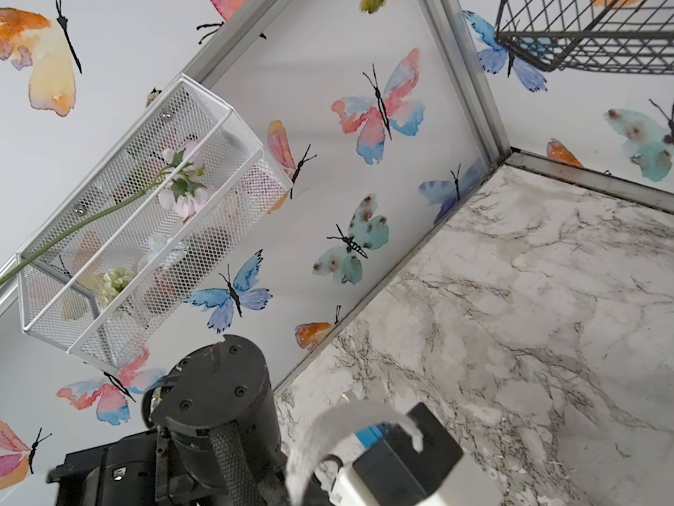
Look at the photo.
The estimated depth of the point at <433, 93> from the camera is 674 millimetres.
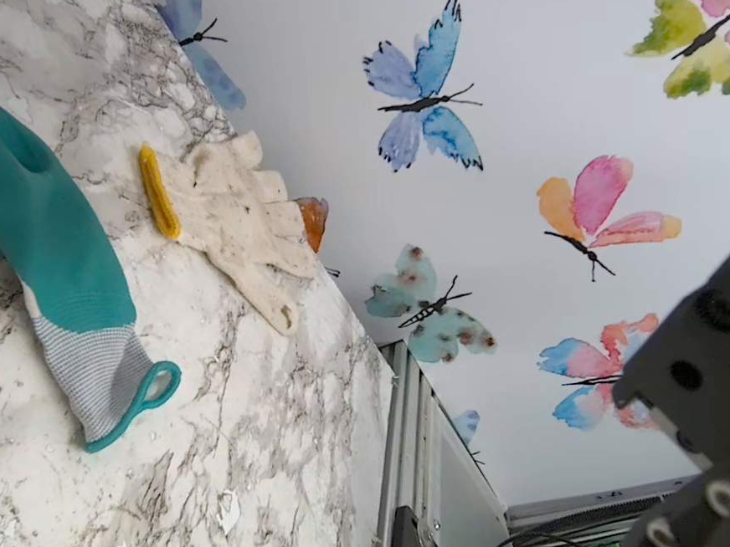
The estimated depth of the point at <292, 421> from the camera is 414 millimetres.
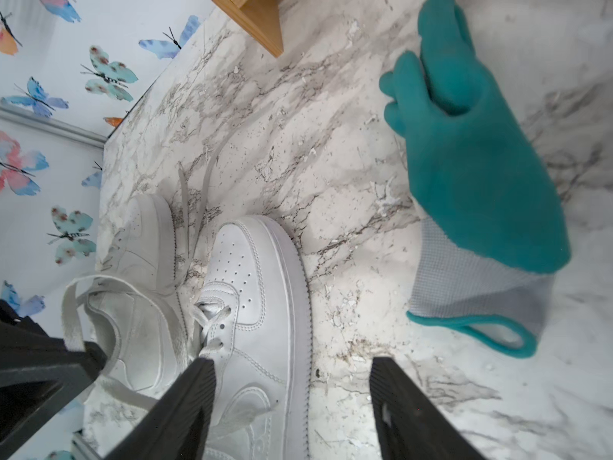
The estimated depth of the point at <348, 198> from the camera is 229 millimetres.
